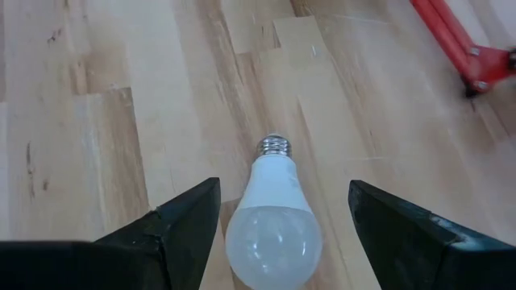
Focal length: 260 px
how far ahead of the gripper tips is the white lightbulb along its axis
-> 3 cm
how to center the jaws on the white lightbulb? left or right, up or down, how much
A. left 0 cm, then down 3 cm B. left 0 cm, then up 3 cm
-> A
